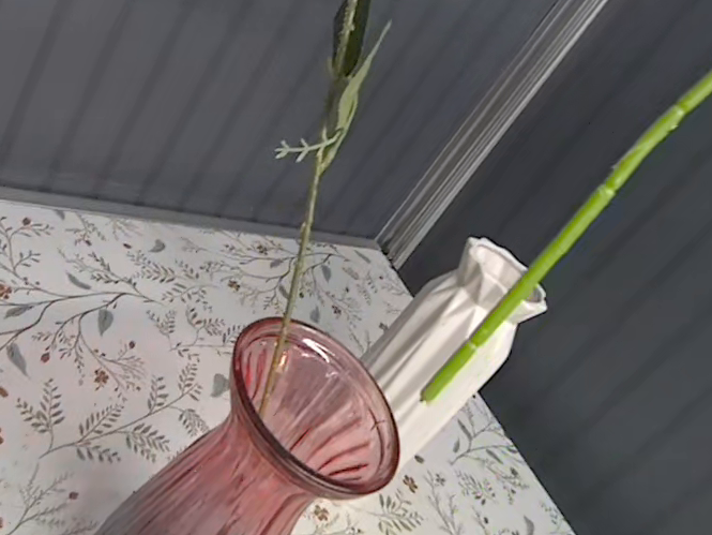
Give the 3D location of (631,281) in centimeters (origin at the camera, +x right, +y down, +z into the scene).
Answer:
(30.2, 1.1, 87.7)

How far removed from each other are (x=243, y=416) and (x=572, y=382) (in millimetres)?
663

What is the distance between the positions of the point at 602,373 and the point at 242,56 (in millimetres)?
533

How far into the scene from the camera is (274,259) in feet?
2.786

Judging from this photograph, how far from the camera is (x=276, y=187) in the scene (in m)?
0.899

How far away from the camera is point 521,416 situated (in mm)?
960

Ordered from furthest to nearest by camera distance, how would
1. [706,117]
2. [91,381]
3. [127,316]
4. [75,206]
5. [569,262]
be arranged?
[569,262], [706,117], [75,206], [127,316], [91,381]

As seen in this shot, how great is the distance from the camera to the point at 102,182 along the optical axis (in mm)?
746

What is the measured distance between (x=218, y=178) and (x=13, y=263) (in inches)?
11.52

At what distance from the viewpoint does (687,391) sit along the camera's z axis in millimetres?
835

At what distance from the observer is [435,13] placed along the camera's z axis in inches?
32.52

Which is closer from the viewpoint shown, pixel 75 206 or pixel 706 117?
pixel 75 206

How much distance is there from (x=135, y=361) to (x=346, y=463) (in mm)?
291

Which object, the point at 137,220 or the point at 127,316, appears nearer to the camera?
the point at 127,316

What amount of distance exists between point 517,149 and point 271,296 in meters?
0.396

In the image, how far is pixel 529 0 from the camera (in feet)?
2.925

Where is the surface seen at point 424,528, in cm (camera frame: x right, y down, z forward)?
(5.6, 22.0, 69.5)

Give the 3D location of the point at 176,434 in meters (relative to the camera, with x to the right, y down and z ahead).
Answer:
(-0.150, 0.126, 0.582)

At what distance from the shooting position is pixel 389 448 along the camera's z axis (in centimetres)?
37.8

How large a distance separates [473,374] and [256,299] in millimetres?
283

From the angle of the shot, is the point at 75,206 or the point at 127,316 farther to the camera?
the point at 75,206

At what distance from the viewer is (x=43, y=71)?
61.7 centimetres

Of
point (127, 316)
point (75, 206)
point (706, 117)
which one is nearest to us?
point (127, 316)
